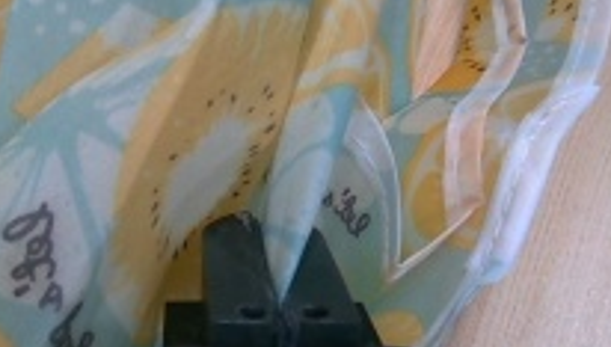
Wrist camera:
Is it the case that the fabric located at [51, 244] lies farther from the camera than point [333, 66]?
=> no
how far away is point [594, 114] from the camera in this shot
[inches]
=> 7.5 in
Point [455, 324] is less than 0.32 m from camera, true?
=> yes
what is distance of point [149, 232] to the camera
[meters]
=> 0.095 m
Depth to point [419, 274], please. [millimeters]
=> 140 mm
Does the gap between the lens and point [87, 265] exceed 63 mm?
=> yes
